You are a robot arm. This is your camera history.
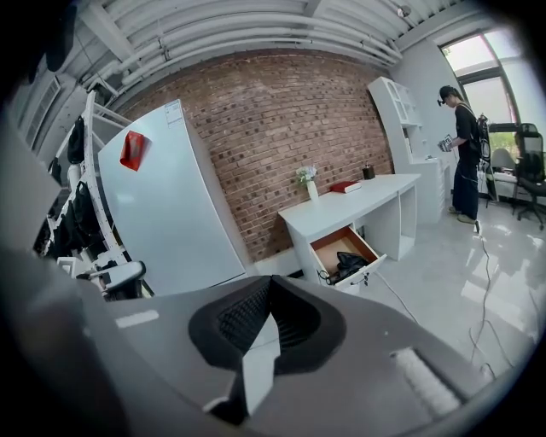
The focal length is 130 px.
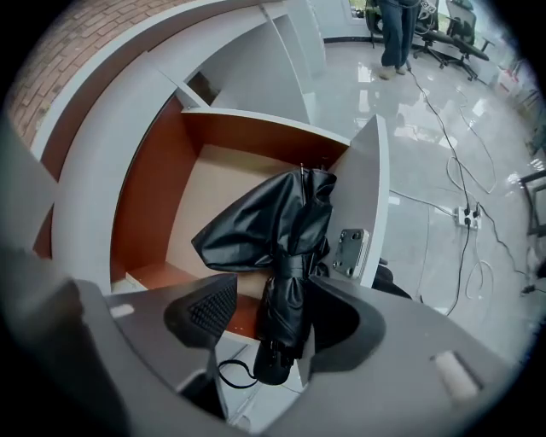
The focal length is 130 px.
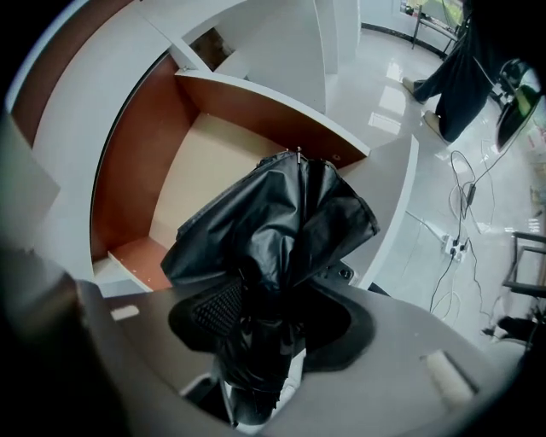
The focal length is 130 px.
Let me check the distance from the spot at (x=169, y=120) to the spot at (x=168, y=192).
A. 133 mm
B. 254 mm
A
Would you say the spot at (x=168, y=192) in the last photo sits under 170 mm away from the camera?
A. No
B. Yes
A
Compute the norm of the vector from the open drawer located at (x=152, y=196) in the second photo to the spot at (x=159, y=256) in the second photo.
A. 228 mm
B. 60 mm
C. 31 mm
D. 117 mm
D
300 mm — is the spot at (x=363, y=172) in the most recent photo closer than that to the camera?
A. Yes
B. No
A
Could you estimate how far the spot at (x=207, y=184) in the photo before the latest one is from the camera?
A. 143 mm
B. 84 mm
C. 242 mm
C
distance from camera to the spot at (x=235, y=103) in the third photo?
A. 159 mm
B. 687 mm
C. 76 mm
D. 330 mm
A
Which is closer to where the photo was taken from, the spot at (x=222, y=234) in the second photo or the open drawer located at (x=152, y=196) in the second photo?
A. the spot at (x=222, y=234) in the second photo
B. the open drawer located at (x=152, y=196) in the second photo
A
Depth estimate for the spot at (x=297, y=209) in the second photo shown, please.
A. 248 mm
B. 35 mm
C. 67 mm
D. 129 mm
D
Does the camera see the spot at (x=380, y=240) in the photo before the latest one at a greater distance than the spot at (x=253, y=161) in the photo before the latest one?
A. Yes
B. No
B
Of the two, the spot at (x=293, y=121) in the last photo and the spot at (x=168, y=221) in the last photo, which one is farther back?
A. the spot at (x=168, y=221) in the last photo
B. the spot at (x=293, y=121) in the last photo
A
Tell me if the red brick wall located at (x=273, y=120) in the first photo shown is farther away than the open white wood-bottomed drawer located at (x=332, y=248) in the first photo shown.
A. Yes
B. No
A
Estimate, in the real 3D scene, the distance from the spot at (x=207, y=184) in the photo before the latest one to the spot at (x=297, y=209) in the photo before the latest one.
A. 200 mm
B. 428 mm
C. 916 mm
A
